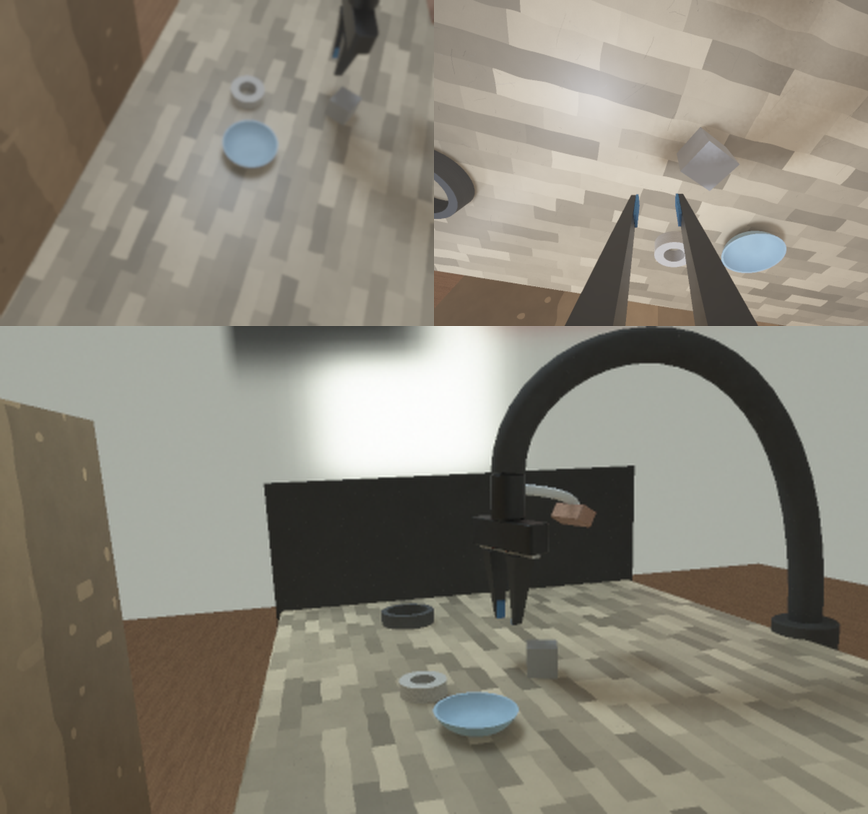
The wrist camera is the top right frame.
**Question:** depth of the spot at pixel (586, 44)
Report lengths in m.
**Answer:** 0.161

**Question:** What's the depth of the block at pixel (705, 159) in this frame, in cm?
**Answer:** 16.8

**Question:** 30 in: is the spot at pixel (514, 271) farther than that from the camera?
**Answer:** No

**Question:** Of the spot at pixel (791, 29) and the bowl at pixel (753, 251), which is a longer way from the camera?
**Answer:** bowl at pixel (753, 251)

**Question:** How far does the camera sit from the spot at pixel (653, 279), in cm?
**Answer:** 34.0

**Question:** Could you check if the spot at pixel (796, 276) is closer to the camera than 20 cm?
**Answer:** No

